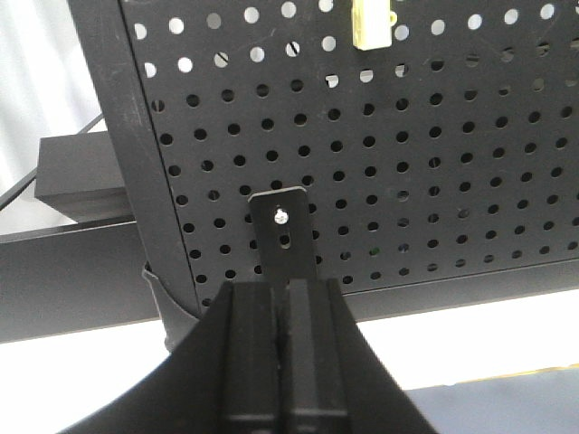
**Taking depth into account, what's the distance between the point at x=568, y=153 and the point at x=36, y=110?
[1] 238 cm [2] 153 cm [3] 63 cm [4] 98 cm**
4

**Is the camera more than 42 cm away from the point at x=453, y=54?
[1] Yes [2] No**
2

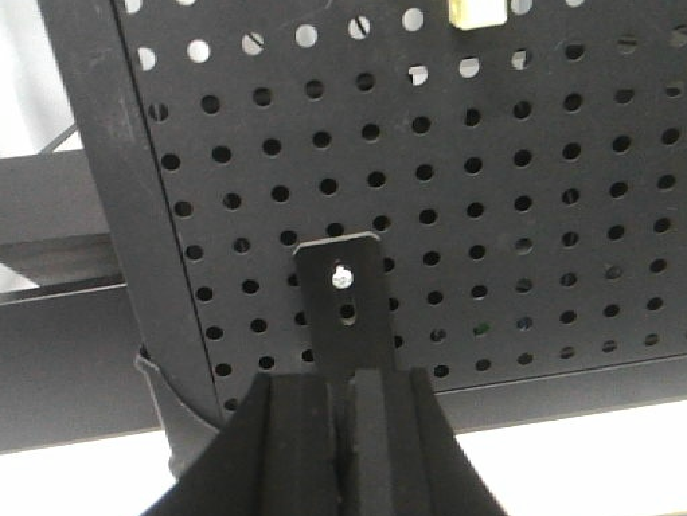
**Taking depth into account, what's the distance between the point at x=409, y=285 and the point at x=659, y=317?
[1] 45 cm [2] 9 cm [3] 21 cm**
2

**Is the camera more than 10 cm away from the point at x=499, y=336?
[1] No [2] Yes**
2

